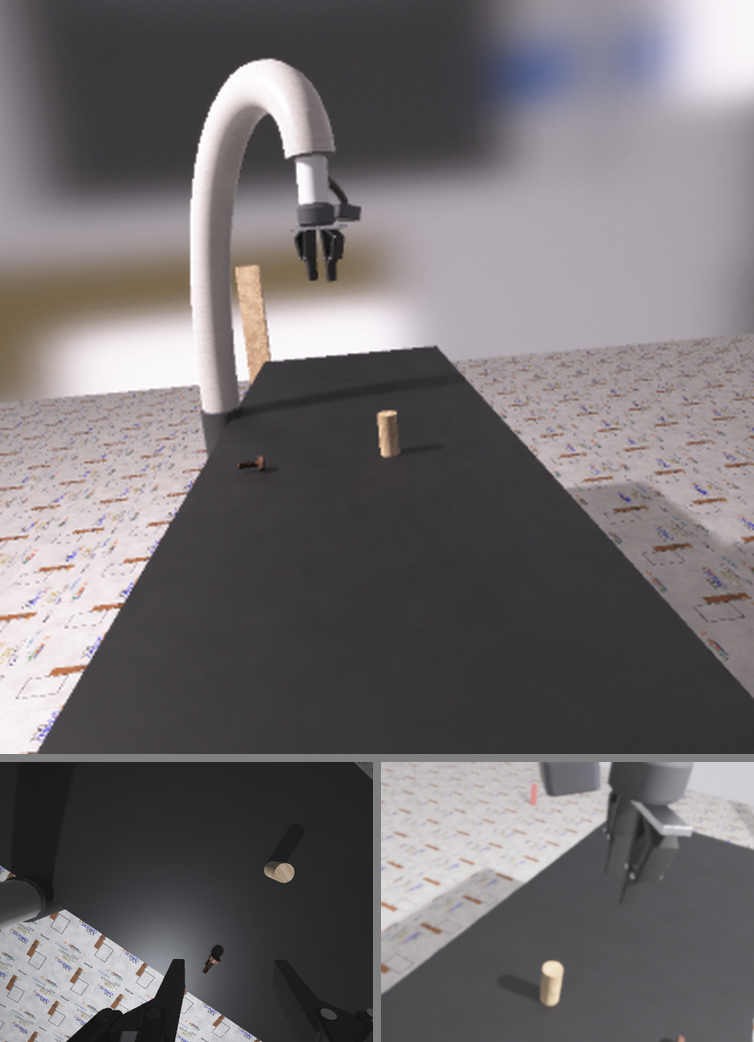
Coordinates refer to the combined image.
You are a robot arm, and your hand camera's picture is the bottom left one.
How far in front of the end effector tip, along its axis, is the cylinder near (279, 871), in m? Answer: 0.216 meters
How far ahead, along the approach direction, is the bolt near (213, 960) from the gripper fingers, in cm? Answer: 26.2 centimeters
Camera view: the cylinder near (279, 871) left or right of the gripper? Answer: right
